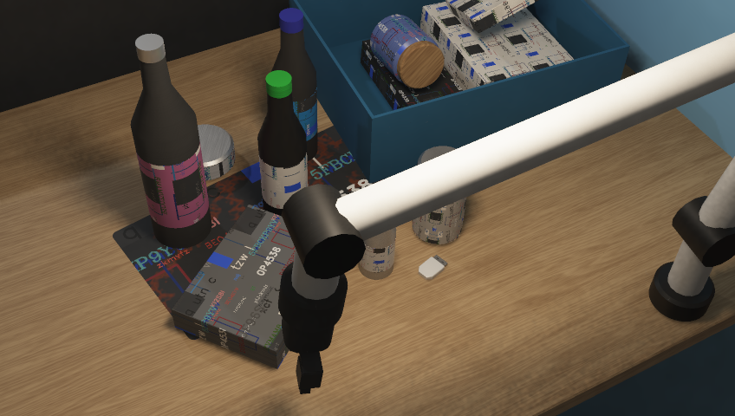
(1) How far does the plug seen at 432,267 lie from the point of view of this shot, in centimetres? Format: JSON
Solution: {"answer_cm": 118.6}
(2) Depth-wise, the spot at 437,20 or the spot at 531,305: which comes first? Format: JSON
Solution: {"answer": "spot at 531,305"}
(3) Give me the range from the camera to the spot at 453,216. I need it in centimetres. Format: JSON
Solution: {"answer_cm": 118.1}
(4) What is the depth value of the spot at 446,39, in centimetres? Format: JSON
Solution: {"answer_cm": 140.5}
(5) What depth does the camera see the box seen at 242,289 at, in centimetres? Format: JSON
Solution: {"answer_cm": 111.6}
(6) Estimate depth: the jar seen at 406,51. I need it in centimetres. Format: JSON
Solution: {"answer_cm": 128.5}
(7) Which one's nearer, the spot at 450,190 or the bottle seen at 281,146? Format: JSON
Solution: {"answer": "spot at 450,190"}
(8) does the spot at 374,308 sit further than 200 centimetres away from the lens
Format: JSON
Solution: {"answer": false}
